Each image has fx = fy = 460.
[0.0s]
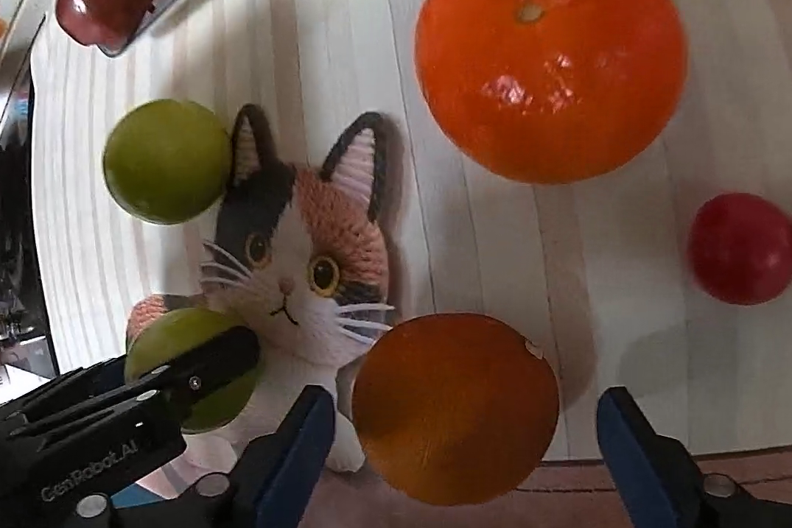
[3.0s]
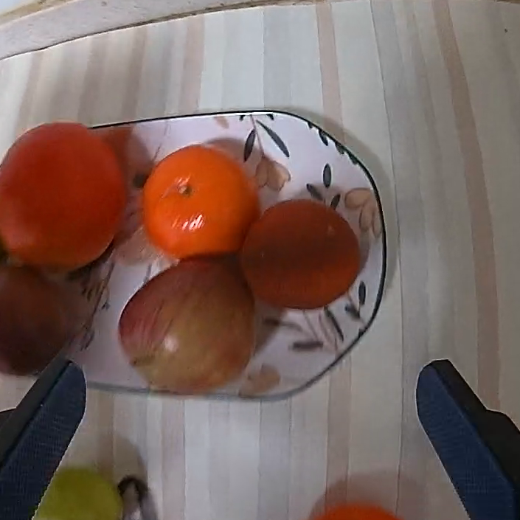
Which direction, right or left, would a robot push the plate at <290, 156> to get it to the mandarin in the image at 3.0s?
left
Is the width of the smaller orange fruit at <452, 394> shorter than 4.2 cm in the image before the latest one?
no
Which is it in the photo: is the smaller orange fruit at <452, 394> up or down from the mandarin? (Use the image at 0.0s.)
down
